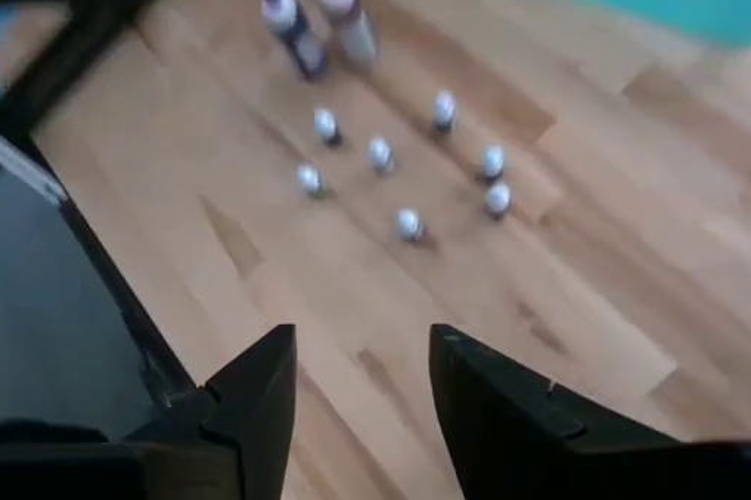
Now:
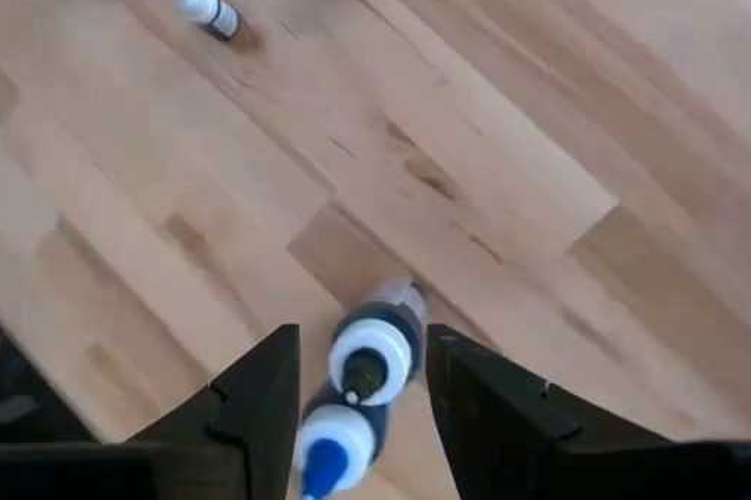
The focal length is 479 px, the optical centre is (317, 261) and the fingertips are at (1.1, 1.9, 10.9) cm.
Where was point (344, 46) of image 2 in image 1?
[492, 253]
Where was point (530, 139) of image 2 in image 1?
[614, 320]
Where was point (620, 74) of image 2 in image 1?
[673, 287]
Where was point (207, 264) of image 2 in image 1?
[388, 388]
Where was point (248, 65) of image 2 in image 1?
[426, 257]
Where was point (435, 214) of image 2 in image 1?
[551, 363]
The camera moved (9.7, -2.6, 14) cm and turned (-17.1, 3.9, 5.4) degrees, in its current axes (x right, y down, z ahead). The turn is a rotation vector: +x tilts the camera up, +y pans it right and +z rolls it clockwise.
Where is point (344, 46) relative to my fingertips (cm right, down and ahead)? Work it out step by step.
Same point in image 1: (492, 253)
Lens distortion: small
Without the rotation = (492, 253) rotated by (17.1, -3.9, -5.4) degrees = (456, 91)
Disparity in x = 456 - 344 = 112 px
Pixels from centre = 456 - 317 = 139 px
Depth = (focal length × move right - pixels from centre × move ahead) / disparity = (479 × 9.7 - 139 × 14) / 112 = (4646.3 - 1946) / 112 = 2700.3 / 112 = 24.1 cm
Right of the camera = (x - centre x) × depth / focal length = (344 - 317) × 24.1 / 479 = 1.4 cm
Down from the camera = (y - centre y) × depth / focal length = (46 - 261) × 24.1 / 479 = -10.8 cm
From the fingertips = (right, down, depth) - fingertips = (1.4, -10.8, 24.1) - (1.1, 1.9, 10.9) = (0.3, -12.7, 13.2) cm
Would closing now pinch that exact spot? no
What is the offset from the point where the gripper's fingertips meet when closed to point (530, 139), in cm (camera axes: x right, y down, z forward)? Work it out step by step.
Same point in image 1: (614, 320)
Lens distortion: too large to triangulate
Depth by eye ≈ 22.5 cm
Right of the camera = (x - centre x) × depth / focal length = (530 - 317) × 22.5 / 479 = 10.0 cm
Down from the camera = (y - centre y) × depth / focal length = (139 - 261) × 22.5 / 479 = -5.7 cm
From the fingertips = (right, down, depth) - fingertips = (10.0, -5.7, 22.5) - (1.1, 1.9, 10.9) = (8.9, -7.6, 11.6) cm
Would closing now pinch that exact spot? no
